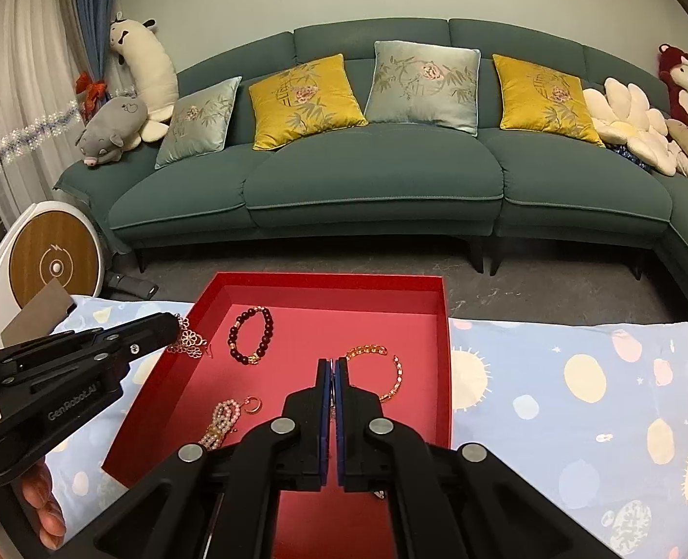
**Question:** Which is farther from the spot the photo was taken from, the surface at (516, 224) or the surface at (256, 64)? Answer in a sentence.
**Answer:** I think the surface at (256, 64).

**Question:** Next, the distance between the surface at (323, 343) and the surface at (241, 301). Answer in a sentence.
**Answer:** That's roughly 0.117m.

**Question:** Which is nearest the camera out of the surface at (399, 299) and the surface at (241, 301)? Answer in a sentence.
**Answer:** The closer one is the surface at (399, 299).

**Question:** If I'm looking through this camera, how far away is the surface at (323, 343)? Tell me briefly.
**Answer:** Approximately 0.281m.

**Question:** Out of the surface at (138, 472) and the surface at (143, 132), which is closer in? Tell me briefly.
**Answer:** Should be the surface at (138, 472).

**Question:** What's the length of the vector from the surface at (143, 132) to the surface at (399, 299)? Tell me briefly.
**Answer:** 1.474m

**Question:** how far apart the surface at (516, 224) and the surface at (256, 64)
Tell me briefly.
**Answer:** About 1.303m.

